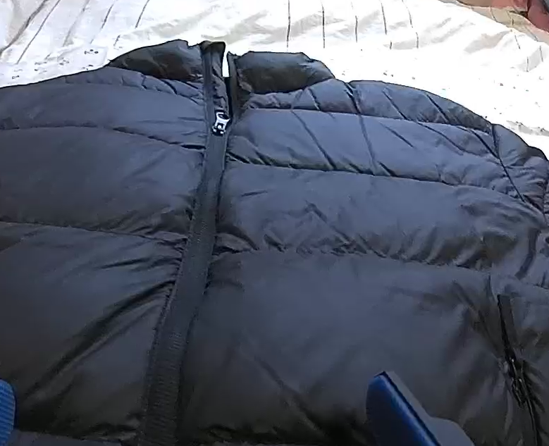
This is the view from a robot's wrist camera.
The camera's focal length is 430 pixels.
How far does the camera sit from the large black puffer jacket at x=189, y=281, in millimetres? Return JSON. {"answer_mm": 161}
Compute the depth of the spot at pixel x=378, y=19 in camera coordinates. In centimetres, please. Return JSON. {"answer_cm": 59.6}
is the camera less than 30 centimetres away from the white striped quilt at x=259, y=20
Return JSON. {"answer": false}
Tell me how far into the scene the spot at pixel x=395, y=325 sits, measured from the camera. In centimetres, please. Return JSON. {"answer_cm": 13.9}
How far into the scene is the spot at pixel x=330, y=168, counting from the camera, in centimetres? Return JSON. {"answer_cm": 26.4}
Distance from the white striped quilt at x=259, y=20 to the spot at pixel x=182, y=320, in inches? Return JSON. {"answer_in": 20.4}
